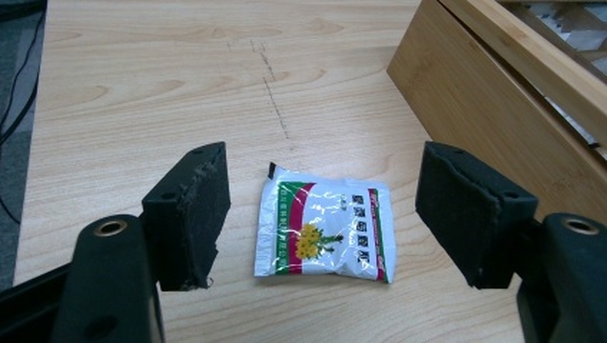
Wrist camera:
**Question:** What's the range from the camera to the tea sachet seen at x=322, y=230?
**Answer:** 0.176 metres

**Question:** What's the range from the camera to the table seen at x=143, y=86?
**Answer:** 0.221 metres

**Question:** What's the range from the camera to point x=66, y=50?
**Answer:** 0.226 metres

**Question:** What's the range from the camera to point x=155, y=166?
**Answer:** 0.188 metres

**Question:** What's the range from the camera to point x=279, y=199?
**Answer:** 0.185 metres

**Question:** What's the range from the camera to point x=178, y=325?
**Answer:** 0.146 metres

